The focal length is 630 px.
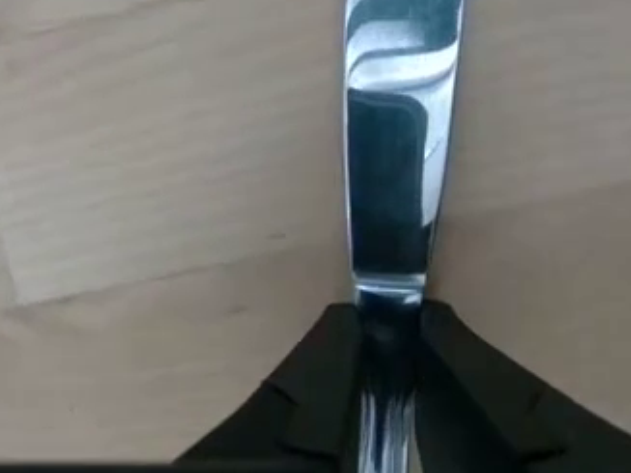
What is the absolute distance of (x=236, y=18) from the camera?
101 mm

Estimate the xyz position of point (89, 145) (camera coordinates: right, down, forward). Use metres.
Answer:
(-0.038, -0.015, 0.106)

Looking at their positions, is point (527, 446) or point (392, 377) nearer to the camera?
point (527, 446)

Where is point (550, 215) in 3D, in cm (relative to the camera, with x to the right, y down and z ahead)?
(3.9, -0.4, 10.4)

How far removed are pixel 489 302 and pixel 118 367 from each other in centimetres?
6.6

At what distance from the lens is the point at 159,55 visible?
103 mm

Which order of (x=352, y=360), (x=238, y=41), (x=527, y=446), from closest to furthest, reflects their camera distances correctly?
1. (x=527, y=446)
2. (x=352, y=360)
3. (x=238, y=41)

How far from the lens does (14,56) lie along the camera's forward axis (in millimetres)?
106

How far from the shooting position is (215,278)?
0.352 ft

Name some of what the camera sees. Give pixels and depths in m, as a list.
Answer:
- knife (394, 93): 0.098 m

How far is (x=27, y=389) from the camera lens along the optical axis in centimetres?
11.5

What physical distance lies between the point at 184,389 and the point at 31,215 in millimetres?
40

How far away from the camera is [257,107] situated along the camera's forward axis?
103 mm

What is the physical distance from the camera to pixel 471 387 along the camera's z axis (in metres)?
0.073

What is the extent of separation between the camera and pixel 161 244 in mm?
107

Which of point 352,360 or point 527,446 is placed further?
point 352,360

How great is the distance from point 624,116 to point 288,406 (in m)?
0.073

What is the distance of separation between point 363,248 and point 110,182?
4.4cm
